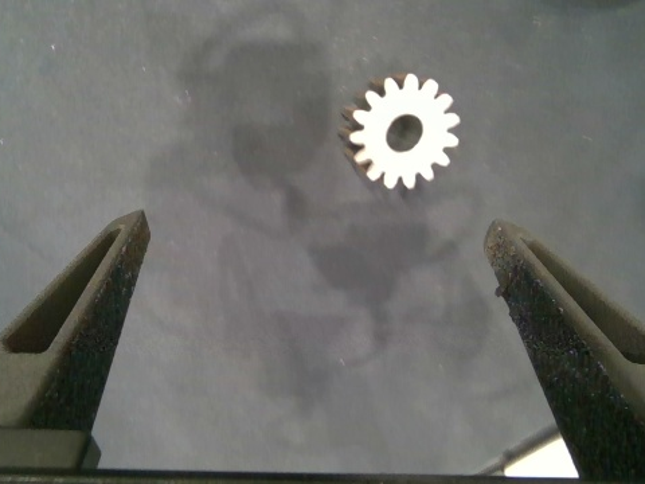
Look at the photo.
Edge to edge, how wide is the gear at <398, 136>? ~0.042 metres
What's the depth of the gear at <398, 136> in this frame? ~0.175 metres
